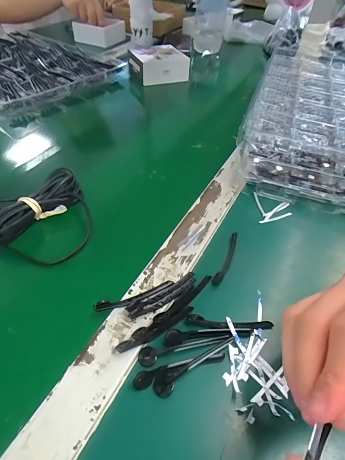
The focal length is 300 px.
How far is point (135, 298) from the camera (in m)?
0.270
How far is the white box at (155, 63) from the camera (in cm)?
67.0
